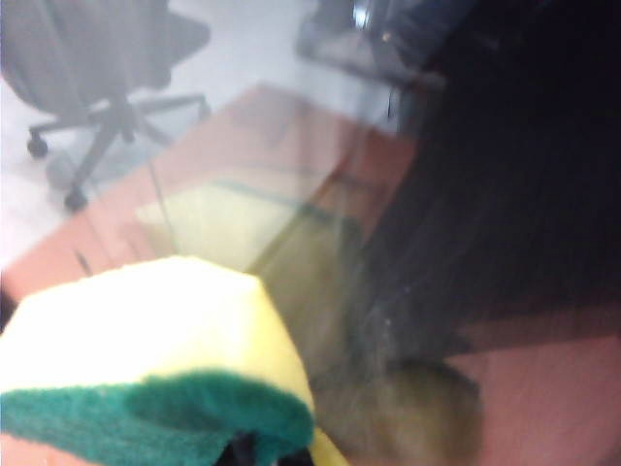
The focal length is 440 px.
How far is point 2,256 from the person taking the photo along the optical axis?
0.47 meters
